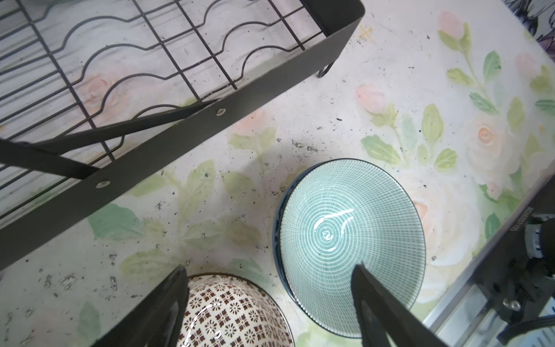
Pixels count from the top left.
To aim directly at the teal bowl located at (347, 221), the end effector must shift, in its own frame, down.
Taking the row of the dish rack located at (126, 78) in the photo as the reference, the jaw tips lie below it.
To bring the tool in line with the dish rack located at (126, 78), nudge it left.
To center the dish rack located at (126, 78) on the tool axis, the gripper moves 15 cm to the left and 7 cm up.
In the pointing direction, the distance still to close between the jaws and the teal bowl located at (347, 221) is 8 cm.
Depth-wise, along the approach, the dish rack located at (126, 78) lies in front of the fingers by 16 cm.
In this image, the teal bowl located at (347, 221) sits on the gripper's right.
